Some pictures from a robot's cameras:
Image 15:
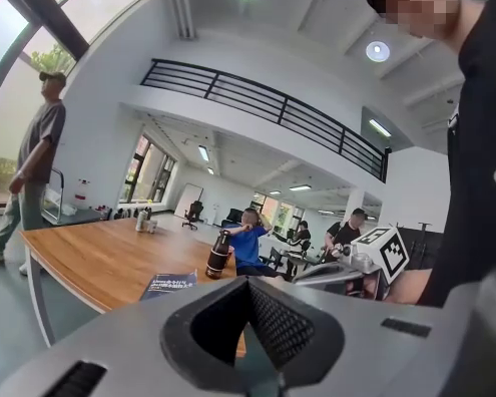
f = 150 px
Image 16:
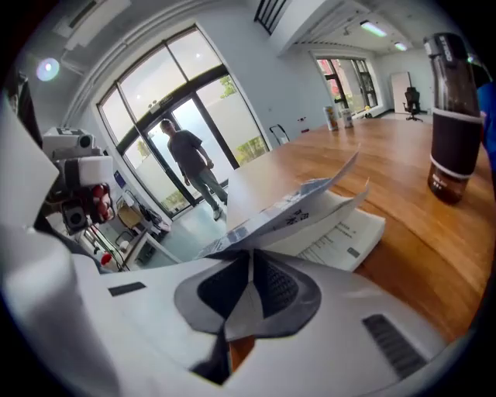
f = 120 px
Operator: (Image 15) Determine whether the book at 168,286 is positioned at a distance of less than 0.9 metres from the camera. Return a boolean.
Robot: True
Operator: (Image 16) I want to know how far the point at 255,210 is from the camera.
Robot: 0.32 metres.
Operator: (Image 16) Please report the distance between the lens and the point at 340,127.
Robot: 0.57 metres.
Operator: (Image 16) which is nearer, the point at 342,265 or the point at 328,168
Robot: The point at 342,265.
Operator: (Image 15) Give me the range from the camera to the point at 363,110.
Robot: 3.48 metres.
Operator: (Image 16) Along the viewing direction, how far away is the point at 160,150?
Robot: 2.47 metres.
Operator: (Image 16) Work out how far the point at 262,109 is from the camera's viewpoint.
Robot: 2.30 metres.
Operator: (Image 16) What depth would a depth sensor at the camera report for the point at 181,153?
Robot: 1.62 metres.
